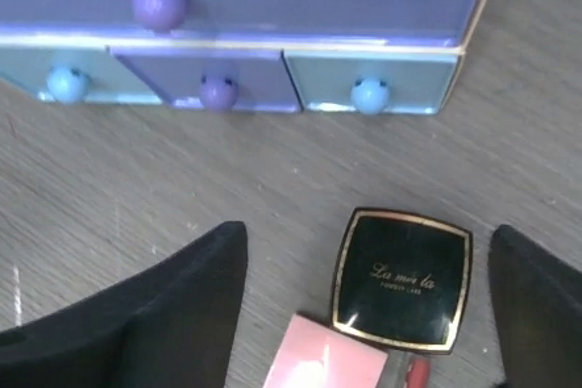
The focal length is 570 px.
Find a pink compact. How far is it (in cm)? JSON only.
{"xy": [321, 380], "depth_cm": 28.0}
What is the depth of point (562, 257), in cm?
30.2
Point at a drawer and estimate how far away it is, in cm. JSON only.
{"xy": [348, 82], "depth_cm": 27.5}
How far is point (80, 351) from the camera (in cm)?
6.7
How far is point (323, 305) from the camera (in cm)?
29.7
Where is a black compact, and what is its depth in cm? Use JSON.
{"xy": [403, 266], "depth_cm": 28.2}
